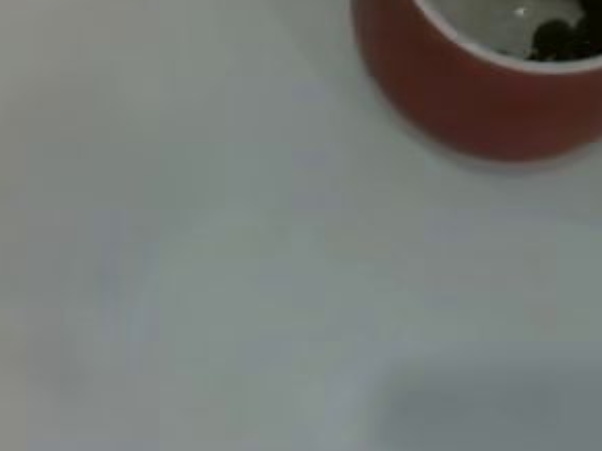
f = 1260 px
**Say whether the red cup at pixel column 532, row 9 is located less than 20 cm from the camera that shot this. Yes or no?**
no

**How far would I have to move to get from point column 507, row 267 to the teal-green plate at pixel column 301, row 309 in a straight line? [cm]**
not visible

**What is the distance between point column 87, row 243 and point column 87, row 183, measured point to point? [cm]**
1.8 cm

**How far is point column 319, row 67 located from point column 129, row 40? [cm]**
5.8 cm

